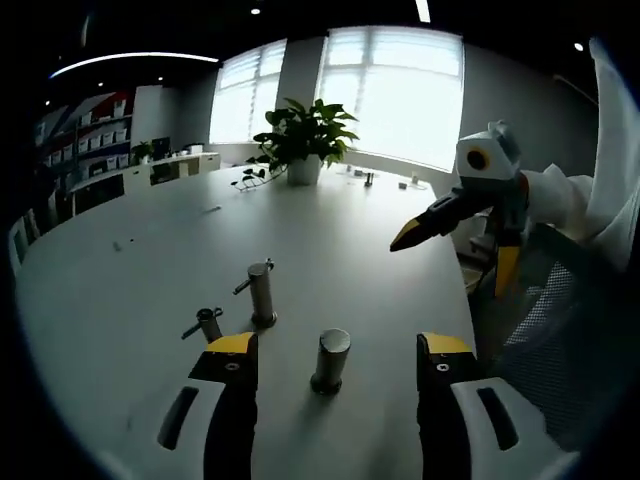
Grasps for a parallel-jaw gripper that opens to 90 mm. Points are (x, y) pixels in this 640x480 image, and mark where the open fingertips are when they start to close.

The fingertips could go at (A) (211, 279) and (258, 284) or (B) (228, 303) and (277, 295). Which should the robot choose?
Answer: B

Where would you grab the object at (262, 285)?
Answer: [[247, 277], [280, 315]]

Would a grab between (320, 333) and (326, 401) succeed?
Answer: Yes

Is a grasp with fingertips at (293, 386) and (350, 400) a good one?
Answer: No

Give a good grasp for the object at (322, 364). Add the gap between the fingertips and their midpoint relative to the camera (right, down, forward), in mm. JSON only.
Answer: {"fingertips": [[304, 355], [355, 366]], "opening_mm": 38, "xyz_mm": [-3, 84, 136]}

